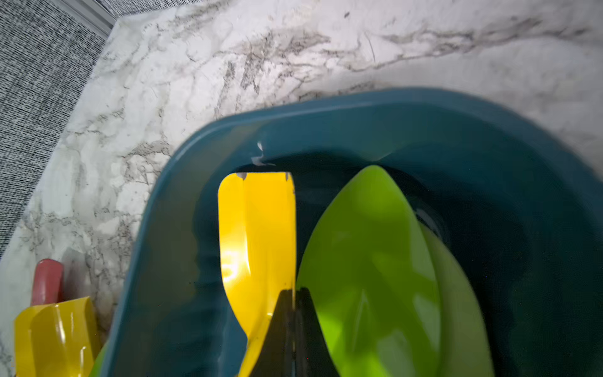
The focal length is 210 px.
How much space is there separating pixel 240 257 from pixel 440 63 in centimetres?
16.4

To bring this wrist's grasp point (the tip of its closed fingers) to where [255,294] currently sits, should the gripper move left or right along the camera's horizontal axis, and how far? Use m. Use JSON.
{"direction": "left", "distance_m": 0.019}

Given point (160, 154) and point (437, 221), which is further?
point (160, 154)

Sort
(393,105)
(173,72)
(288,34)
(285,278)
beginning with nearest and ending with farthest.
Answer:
(393,105) < (285,278) < (288,34) < (173,72)

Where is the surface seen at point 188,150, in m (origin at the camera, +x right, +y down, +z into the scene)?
(-0.055, -0.016, 0.110)

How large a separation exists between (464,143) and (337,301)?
3.06 inches

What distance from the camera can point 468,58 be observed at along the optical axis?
0.130m

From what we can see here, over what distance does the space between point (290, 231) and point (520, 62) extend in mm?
155

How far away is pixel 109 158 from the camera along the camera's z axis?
27.5cm

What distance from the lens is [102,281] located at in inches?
8.62

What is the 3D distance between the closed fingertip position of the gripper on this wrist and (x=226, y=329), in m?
0.079

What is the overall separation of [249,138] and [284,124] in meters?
0.023

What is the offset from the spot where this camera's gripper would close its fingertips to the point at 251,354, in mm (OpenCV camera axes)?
(-20, 23, 2)

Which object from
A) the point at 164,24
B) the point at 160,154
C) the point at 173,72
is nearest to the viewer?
the point at 160,154

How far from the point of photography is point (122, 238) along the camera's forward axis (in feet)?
0.733

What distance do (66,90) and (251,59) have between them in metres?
0.464

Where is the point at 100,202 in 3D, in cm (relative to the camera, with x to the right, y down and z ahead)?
(-23.7, 2.3, 25.8)

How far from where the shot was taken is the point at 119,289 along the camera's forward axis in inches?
8.08

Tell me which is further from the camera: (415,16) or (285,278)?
(415,16)

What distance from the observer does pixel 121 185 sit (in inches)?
9.81

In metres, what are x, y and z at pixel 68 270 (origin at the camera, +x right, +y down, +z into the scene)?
(-0.266, 0.097, 0.250)

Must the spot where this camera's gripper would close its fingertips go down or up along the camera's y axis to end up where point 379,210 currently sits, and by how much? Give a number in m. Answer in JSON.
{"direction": "up", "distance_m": 0.039}

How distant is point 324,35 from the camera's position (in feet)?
0.596

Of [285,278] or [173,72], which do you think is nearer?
[285,278]

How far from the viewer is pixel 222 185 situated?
10.5 cm

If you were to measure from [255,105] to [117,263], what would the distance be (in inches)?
8.07

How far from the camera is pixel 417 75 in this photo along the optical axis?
0.140 metres
